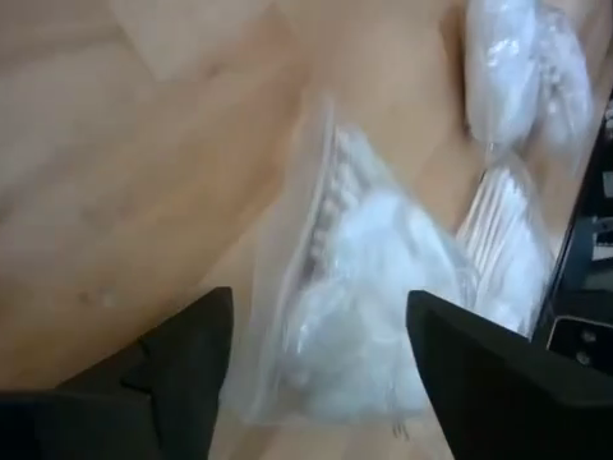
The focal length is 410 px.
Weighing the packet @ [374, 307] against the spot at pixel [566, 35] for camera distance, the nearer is the packet @ [374, 307].
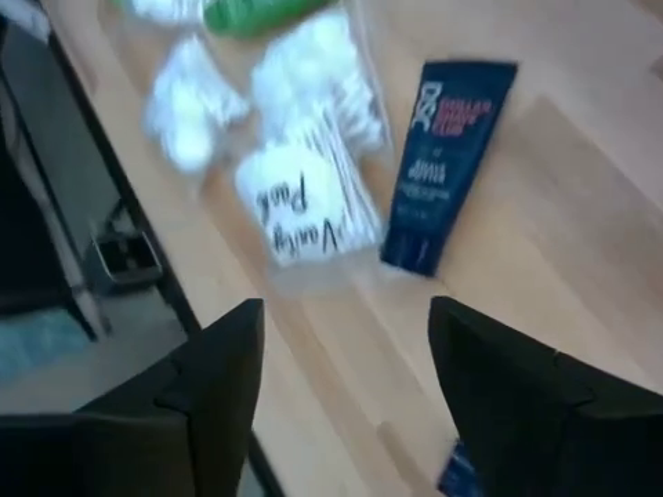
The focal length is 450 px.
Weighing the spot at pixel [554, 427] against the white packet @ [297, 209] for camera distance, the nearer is the spot at pixel [554, 427].
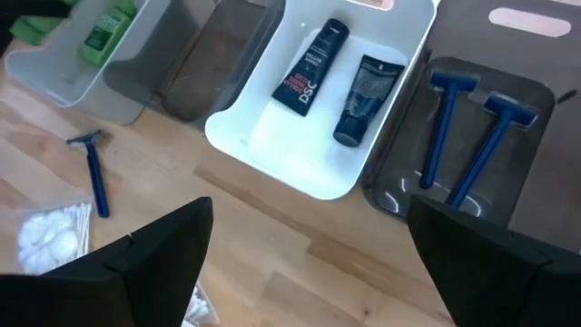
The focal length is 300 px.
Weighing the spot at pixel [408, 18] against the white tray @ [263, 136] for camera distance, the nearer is the spot at pixel [408, 18].
